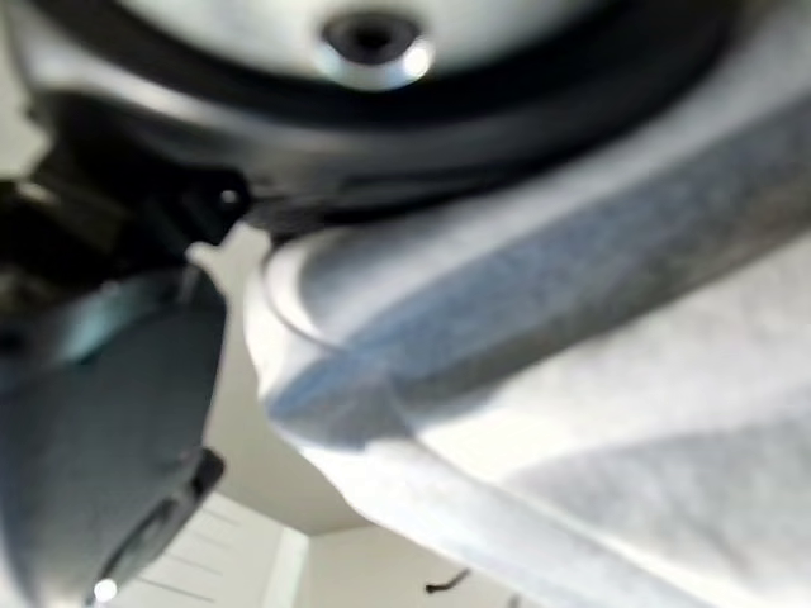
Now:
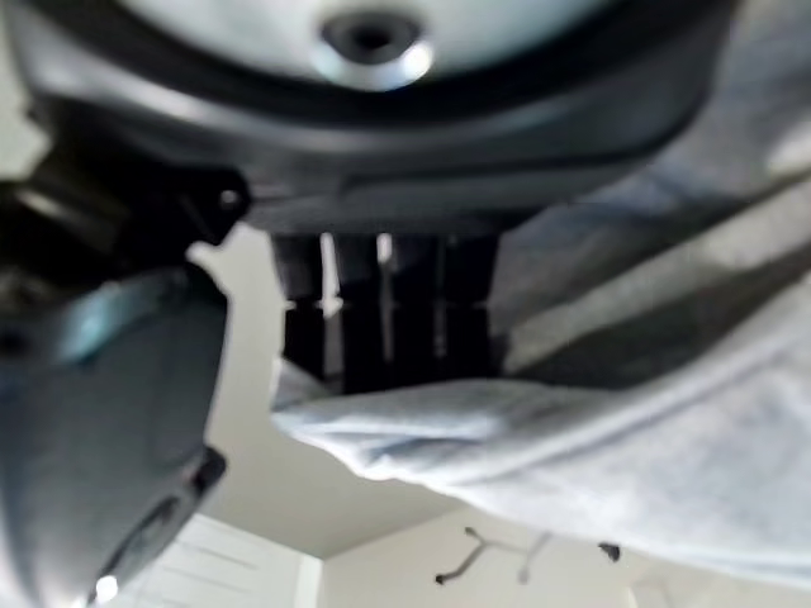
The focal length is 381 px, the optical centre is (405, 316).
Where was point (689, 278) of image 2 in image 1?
out of view
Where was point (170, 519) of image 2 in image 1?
on the gripper
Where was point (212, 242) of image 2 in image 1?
on the gripper
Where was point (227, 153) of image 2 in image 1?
on the gripper
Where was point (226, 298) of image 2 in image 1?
on the gripper
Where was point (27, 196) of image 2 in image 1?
on the gripper
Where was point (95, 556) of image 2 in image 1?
on the gripper
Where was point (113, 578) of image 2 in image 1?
on the gripper
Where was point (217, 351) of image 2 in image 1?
on the gripper
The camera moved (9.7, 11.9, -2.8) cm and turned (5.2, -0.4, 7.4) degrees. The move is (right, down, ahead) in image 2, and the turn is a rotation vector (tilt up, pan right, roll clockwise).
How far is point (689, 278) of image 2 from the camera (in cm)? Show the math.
Same point in image 1: out of view, so can't triangulate
Estimated depth ≈ 9.1 cm
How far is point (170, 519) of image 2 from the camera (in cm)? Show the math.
Same point in image 1: it moves with the camera, so can't triangulate
Estimated depth ≈ 8.3 cm
